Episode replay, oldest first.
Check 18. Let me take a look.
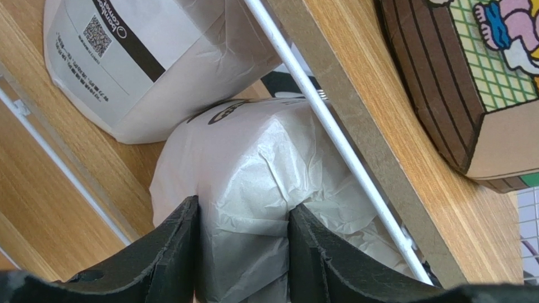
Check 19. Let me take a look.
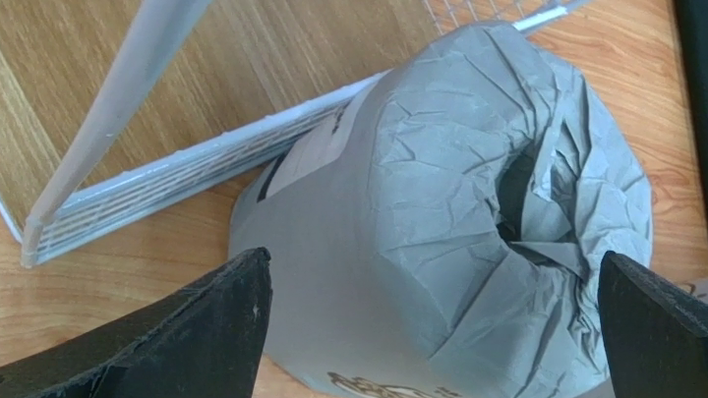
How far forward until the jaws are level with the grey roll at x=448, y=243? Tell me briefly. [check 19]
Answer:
0.9 cm or so.
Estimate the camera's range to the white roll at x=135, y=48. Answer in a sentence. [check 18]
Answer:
That's 15.8 cm.
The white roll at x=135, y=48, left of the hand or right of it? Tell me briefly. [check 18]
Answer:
From what I can see, left.
